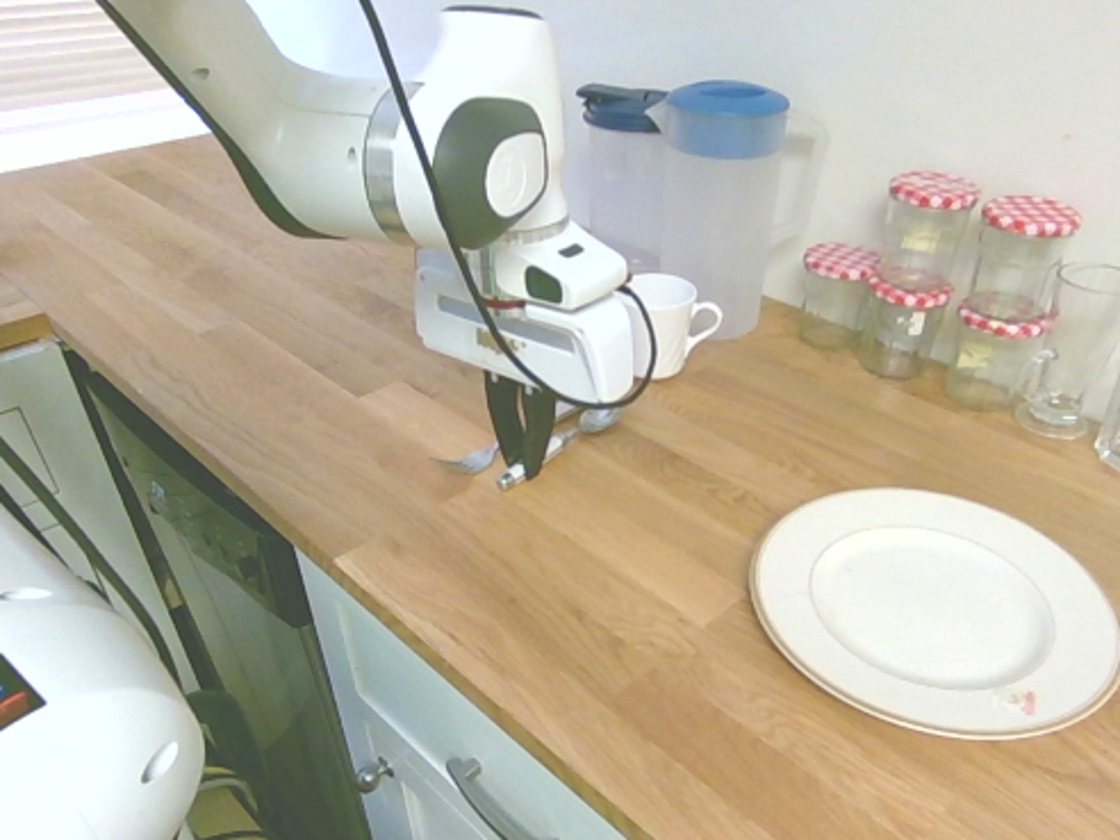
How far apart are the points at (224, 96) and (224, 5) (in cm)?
4.4
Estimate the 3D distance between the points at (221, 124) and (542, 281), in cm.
21.2
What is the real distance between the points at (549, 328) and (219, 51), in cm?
26.8
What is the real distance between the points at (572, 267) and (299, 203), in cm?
17.8
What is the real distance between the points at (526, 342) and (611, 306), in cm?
7.5
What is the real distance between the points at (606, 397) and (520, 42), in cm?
23.2
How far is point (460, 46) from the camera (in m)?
0.529
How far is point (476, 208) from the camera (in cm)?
51.5
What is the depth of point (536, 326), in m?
0.660
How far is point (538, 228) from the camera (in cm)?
61.4
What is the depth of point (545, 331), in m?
0.656
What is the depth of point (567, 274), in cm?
60.6
